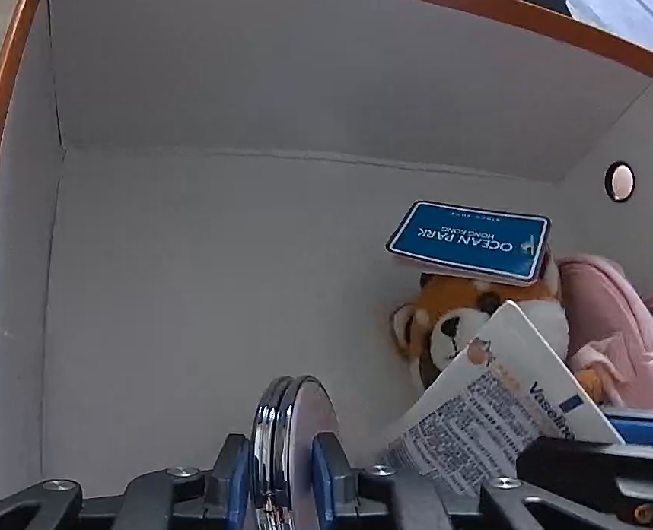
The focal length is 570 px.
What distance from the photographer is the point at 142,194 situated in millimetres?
222

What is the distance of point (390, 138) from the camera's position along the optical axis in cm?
25.7

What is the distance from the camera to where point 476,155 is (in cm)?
27.6

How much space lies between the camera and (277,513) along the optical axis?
4.56 inches

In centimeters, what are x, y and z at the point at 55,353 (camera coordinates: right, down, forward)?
(-9.4, 2.9, 18.0)

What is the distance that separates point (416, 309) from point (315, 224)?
58 mm

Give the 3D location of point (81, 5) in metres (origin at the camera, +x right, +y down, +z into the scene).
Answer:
(-0.082, -0.092, 0.169)

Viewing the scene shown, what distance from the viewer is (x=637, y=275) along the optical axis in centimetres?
25.0

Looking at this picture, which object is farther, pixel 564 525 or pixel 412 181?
pixel 412 181

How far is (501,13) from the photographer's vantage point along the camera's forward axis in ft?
0.66

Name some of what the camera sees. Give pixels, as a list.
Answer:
- round compact mirror (292, 482)

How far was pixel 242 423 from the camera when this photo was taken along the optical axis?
0.18 m

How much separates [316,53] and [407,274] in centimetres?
9.8

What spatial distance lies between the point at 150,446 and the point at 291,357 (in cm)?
6.0

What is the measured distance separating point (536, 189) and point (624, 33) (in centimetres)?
173.7

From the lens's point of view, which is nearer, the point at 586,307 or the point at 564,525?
the point at 564,525

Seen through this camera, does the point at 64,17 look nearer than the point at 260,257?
Yes

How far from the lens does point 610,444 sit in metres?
0.13
